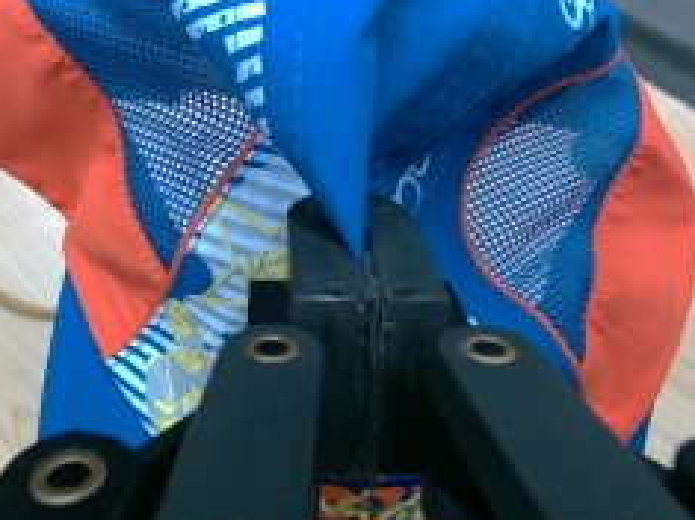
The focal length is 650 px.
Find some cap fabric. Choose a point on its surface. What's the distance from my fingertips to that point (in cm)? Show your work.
Where the fingertips would meet: pixel (339, 240), depth: about 11.2 cm
Cap fabric: pixel (270, 51), depth: about 9.4 cm
Ahead = object depth - fingertip depth = 9.4 - 11.2 = -1.8 cm
Right of the fingertips: about -1.1 cm
Down from the fingertips: about -2.9 cm
Straight-line distance = sqrt(ahead^2 + right^2 + down^2) = sqrt((-1.8)^2 + (-1.1)^2 + (-2.9)^2) = 3.6 cm
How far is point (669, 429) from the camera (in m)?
0.341
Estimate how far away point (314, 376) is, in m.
0.066
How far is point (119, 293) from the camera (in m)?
0.137
